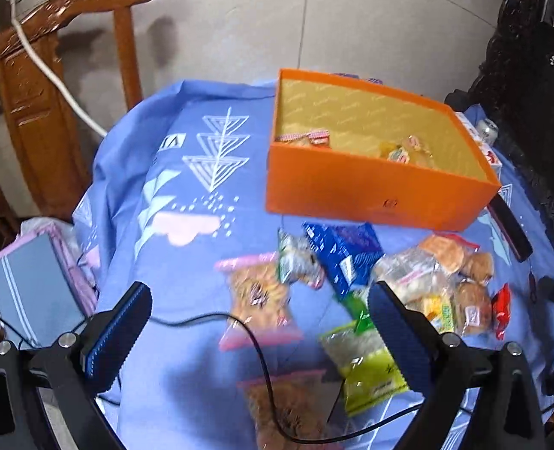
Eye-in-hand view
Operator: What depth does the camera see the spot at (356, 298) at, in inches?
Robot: Close to 10.5 inches.
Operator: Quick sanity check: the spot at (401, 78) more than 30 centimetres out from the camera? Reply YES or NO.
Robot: YES
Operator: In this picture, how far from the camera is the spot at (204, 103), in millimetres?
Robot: The depth is 500 millimetres.
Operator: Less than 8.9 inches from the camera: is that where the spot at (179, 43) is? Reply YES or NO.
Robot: NO
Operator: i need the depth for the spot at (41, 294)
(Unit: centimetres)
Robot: 38.2 centimetres.
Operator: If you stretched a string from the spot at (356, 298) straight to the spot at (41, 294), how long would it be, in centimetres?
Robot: It comes to 60.1 centimetres.
